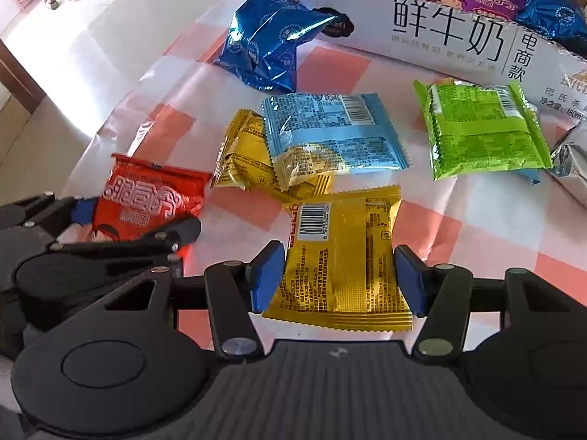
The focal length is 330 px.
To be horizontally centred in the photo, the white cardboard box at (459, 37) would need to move left.
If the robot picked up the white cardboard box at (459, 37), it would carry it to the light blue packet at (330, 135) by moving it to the left in the frame.
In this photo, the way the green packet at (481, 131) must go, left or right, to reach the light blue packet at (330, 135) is left.
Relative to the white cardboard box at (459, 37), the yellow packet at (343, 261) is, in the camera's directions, 0.08 meters left, 0.13 meters down and 0.07 meters back.
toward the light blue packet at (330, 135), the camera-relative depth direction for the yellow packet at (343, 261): farther
